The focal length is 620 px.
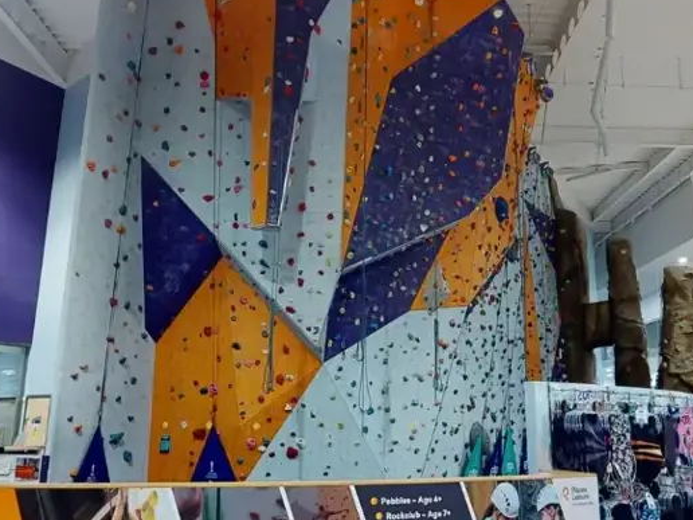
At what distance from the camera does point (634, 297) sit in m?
8.66

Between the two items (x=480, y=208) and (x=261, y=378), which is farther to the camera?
(x=480, y=208)

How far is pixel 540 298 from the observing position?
8486 mm

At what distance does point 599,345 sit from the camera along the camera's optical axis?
8896mm

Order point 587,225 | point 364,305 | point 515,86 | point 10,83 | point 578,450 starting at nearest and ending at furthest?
point 578,450 < point 364,305 < point 515,86 < point 10,83 < point 587,225

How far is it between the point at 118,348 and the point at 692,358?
727cm

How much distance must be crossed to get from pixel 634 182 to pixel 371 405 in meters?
10.2

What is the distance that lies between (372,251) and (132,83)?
271 centimetres

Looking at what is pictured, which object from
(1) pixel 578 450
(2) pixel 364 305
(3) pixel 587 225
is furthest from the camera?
(3) pixel 587 225

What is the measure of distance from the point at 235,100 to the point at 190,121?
1.53 ft

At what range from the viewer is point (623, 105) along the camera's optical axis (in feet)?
33.5

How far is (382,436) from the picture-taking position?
551 centimetres

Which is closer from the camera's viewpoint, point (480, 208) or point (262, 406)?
point (262, 406)

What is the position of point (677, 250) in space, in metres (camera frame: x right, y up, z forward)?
(7.53, 0.21, 13.70)

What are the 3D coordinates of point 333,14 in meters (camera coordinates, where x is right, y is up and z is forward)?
(-0.11, 2.33, 6.14)

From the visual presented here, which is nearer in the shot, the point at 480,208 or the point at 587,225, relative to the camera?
the point at 480,208

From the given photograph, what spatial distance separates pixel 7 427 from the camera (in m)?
7.34

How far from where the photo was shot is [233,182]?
584 centimetres

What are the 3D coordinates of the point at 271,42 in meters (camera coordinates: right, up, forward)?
(-0.66, 1.95, 5.82)

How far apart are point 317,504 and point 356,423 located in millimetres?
1764

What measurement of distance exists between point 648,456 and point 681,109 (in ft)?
24.5

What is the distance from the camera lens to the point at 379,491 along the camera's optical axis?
3810mm

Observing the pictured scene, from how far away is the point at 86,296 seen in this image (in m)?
5.30
